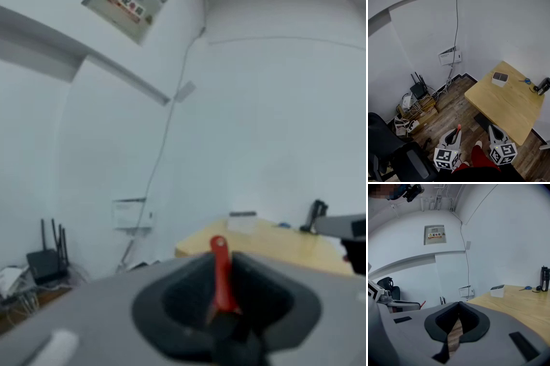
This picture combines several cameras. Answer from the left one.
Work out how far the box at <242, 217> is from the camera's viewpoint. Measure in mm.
The depth is 536 millimeters.

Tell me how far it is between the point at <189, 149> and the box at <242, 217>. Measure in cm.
The distance is about 68.7 centimeters.

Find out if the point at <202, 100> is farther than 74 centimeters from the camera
yes

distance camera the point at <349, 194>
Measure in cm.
47.7 centimeters from the camera.

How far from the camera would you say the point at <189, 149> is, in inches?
It's roughly 42.1 inches from the lens.

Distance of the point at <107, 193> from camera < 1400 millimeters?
yes

